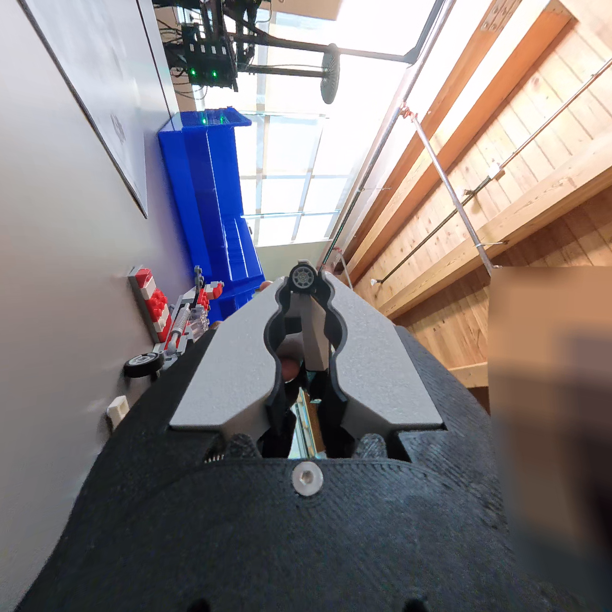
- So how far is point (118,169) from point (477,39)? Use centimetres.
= 350.2
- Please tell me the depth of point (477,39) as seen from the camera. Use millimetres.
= 2268
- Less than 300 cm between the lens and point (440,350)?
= no
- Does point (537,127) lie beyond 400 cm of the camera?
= no
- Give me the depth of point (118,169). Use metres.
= 0.152
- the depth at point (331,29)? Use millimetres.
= 2084
